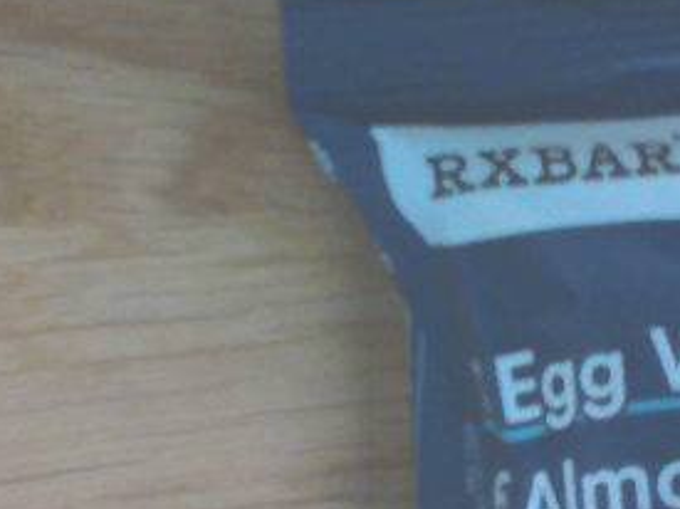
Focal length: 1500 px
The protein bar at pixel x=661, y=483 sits 14.2 centimetres from the camera.
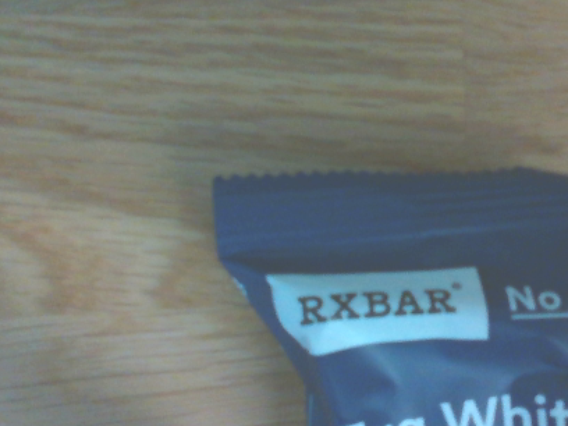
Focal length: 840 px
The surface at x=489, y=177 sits 13.6 centimetres from the camera.
